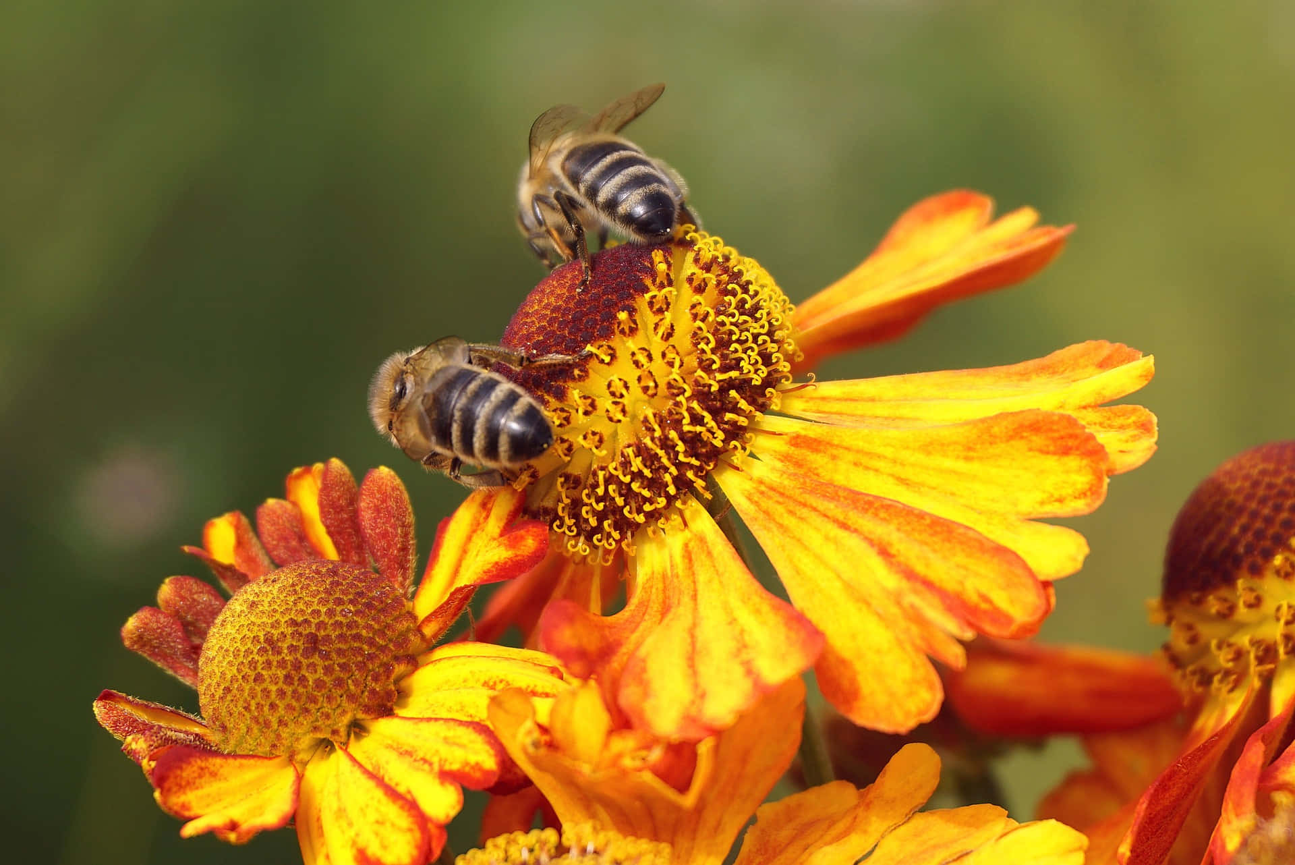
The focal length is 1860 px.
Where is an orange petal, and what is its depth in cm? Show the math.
Pixel: (1000, 395)
Edges: (782, 398), (1150, 380)
Size in the image = sqrt((1150 - 782)^2 + (398 - 380)^2) = 368 px
Actual size: about 2.3 cm
Distance = focal length * actual size / size in the image = 1860 * 2.3 / 368 = 11.6 cm
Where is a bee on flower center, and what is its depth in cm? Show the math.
Pixel: (460, 409)
Edges: (369, 386), (550, 432)
Size in the image = sqrt((550 - 369)^2 + (432 - 386)^2) = 187 px
Actual size: about 1.1 cm
Distance = focal length * actual size / size in the image = 1860 * 1.1 / 187 = 10.9 cm
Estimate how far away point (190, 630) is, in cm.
11.3
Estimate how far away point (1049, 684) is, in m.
0.134
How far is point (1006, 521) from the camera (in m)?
0.101
